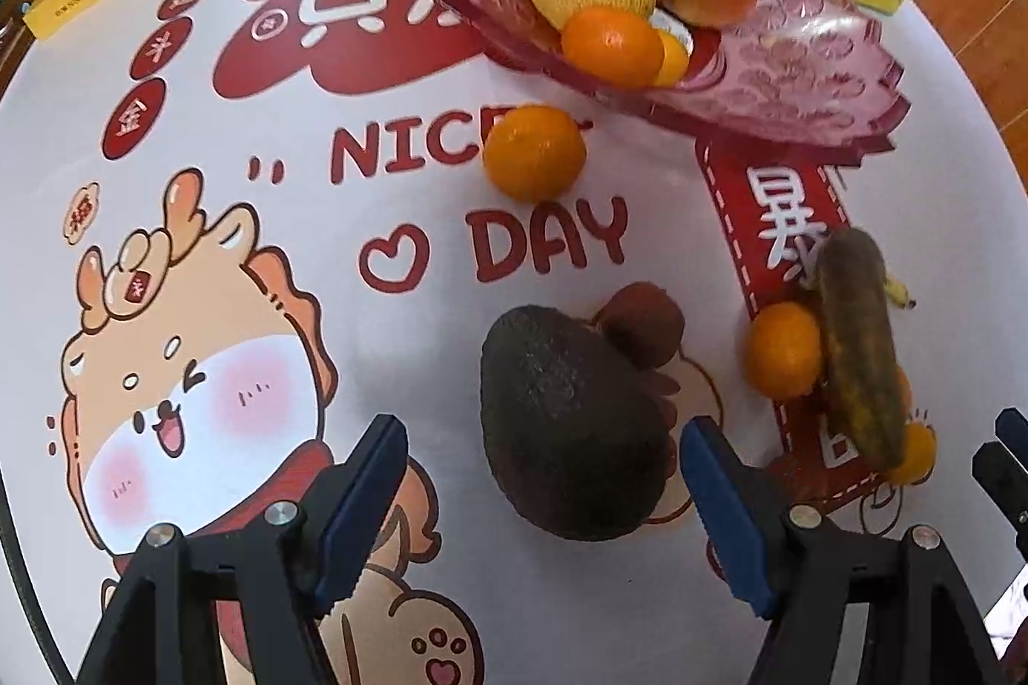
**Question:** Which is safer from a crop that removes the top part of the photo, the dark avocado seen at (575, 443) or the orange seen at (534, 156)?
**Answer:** the dark avocado

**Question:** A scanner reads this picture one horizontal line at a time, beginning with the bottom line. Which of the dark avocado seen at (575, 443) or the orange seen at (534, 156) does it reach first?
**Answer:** the dark avocado

